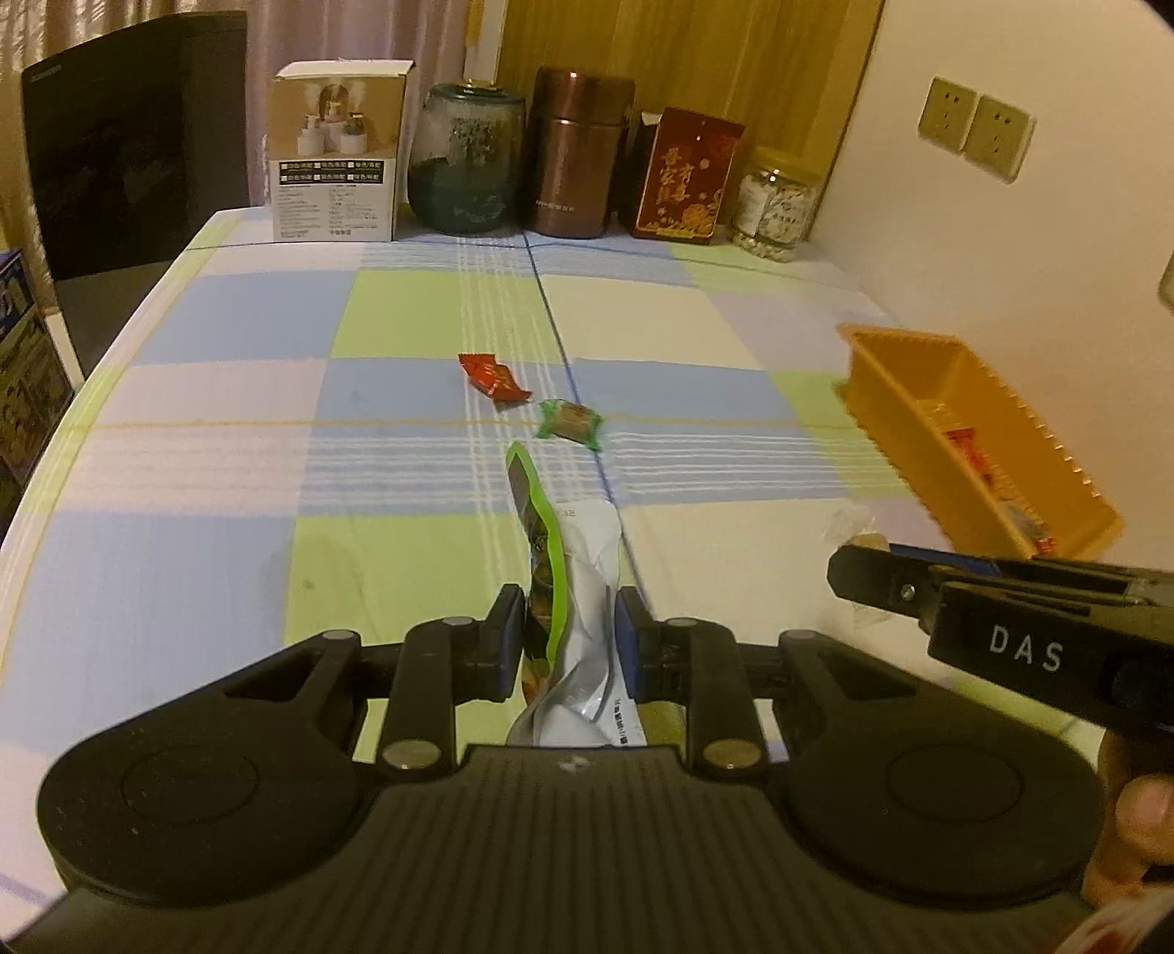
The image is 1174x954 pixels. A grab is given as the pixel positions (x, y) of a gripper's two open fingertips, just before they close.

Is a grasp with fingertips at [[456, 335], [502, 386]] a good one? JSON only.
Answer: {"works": false, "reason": "finger_hits_object"}

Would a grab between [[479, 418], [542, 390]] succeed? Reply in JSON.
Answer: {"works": false, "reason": "slips"}

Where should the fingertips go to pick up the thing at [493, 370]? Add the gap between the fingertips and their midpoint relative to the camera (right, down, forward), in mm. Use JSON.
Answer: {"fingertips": [[461, 392], [518, 374]], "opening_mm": 46, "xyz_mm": [-55, -55, 370]}

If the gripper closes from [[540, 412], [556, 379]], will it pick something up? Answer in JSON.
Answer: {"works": false, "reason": "slips"}

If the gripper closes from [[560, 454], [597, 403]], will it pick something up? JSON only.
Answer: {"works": true}

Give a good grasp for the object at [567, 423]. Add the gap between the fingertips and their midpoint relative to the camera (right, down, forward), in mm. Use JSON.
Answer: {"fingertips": [[546, 452], [593, 397]], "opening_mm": 68, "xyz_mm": [0, -27, 356]}

